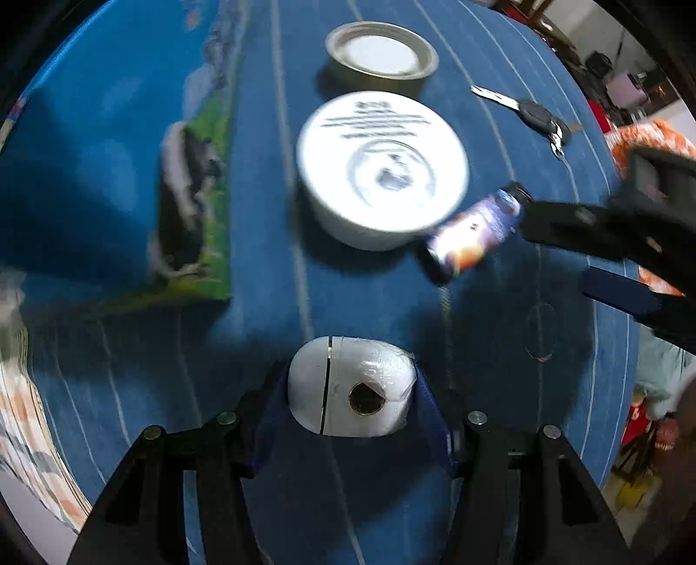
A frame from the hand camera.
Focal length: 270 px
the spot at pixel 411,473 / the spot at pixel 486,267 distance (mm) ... 132
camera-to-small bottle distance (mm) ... 124
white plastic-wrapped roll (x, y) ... 353,391
